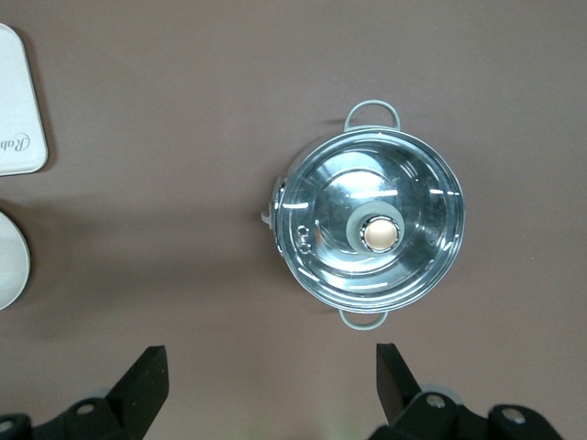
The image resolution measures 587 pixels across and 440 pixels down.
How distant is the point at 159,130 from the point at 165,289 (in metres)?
0.265

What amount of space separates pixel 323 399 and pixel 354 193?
386 mm

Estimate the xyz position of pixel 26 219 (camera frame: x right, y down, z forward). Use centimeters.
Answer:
(-44.9, -0.3, 58.5)

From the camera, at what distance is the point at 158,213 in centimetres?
58.4

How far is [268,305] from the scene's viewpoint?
616 millimetres

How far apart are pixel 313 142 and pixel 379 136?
13.9 cm

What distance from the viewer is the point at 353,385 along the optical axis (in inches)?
25.39

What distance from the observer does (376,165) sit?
535 millimetres

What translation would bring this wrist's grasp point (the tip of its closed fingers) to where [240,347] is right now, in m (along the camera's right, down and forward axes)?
(-0.087, 0.165, 0.466)

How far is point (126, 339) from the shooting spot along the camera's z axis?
2.049 feet

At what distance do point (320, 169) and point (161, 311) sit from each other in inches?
14.51

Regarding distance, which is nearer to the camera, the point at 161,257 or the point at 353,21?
the point at 353,21

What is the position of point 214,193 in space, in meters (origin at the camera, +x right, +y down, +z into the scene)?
(-0.133, -0.045, 0.579)

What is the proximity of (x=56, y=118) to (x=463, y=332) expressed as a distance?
769 mm

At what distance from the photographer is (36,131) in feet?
1.812

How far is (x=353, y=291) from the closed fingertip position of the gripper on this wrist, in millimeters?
345

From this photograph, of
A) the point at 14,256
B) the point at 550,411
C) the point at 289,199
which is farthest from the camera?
the point at 550,411

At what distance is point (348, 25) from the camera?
0.533 metres

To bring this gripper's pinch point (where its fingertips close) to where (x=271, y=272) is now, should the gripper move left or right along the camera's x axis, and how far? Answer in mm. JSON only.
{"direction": "left", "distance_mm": 31}

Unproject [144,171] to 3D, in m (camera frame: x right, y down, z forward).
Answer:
(-0.245, -0.080, 0.572)

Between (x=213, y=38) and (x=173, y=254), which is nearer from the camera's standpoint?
(x=213, y=38)

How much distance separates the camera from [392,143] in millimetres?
457

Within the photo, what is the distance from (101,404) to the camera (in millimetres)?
107

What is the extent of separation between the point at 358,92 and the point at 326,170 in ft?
0.453

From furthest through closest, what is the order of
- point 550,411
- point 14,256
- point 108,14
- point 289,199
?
point 550,411 > point 14,256 > point 108,14 > point 289,199

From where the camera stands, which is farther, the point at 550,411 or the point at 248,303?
the point at 550,411

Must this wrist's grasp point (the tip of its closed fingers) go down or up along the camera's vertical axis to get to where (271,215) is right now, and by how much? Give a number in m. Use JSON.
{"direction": "up", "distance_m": 0.067}
